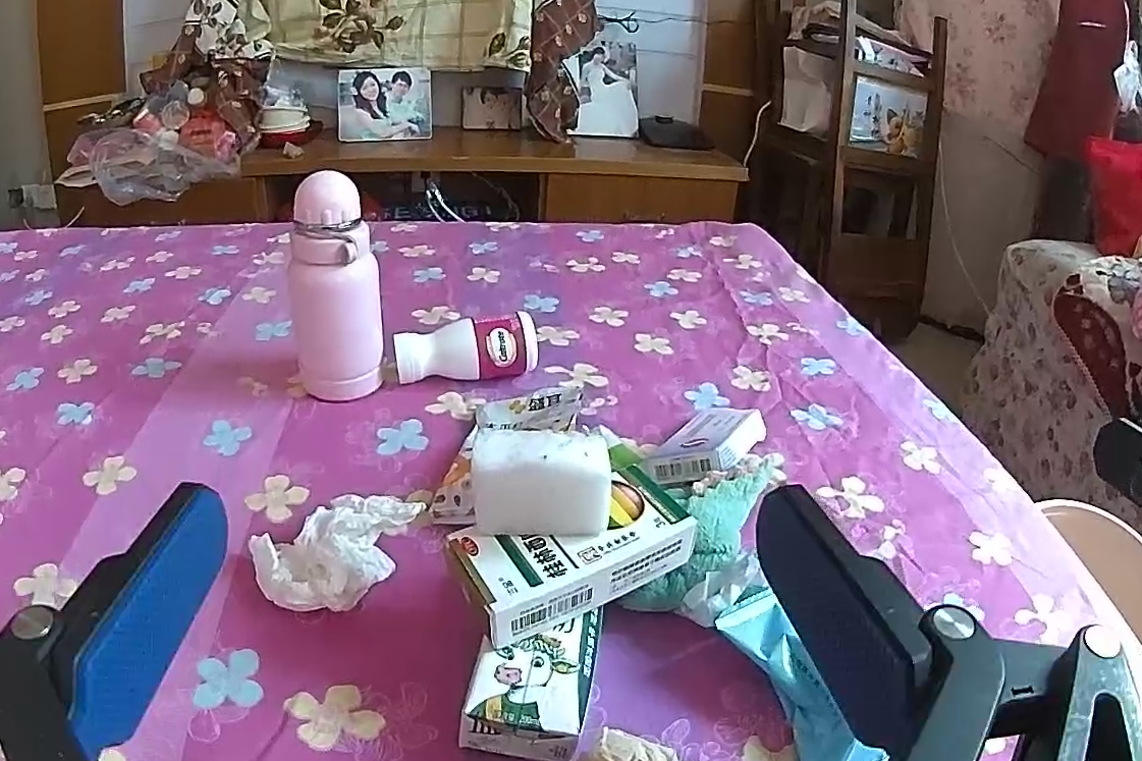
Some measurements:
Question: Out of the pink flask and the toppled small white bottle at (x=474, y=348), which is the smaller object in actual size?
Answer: toppled small white bottle

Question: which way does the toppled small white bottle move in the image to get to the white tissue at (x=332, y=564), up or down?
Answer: down

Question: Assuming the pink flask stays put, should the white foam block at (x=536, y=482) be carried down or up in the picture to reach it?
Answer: up

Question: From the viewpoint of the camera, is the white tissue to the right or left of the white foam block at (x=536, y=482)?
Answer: left

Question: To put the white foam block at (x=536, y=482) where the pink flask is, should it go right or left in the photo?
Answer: left

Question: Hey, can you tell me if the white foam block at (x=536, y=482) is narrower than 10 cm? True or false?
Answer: true

